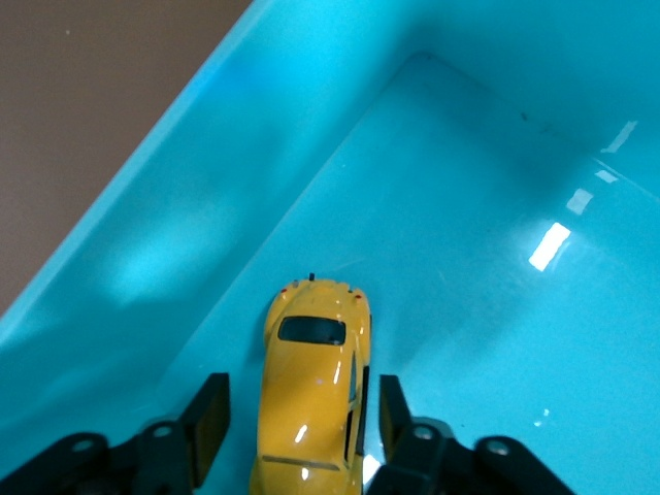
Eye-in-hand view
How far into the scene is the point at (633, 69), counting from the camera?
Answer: ~13.5 cm
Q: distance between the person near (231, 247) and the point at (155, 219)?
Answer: I can't answer that: there isn't a person in the photo.
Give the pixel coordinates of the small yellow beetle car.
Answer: (311, 392)
